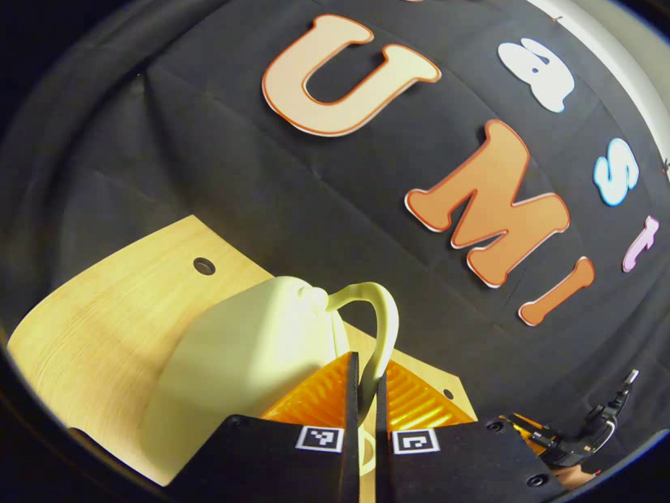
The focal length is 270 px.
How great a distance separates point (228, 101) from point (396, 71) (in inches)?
15.47

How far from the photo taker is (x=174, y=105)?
1.622ft

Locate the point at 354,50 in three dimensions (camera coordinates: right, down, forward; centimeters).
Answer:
(2.1, -49.2, 40.3)

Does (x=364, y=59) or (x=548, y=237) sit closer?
(x=364, y=59)

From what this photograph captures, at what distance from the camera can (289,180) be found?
579mm

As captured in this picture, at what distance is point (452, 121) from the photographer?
447mm

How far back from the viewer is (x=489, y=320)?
0.665m

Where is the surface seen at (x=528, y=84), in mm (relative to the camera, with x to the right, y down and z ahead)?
(430, -444, 349)

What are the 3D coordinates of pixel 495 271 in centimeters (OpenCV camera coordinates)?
(42.5, 6.4, 59.7)

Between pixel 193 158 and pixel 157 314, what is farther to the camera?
pixel 193 158

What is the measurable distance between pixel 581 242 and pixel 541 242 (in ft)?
0.580

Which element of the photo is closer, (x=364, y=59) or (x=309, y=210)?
(x=364, y=59)

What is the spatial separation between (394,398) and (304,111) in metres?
0.578

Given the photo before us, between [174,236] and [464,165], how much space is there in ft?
2.576

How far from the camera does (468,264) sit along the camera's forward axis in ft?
1.973

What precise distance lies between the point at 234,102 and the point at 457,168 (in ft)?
1.803

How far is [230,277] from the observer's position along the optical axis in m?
0.682

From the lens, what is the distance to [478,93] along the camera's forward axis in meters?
0.398

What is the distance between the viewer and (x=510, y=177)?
0.476m

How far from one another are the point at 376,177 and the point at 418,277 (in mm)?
314

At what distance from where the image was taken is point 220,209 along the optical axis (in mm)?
641
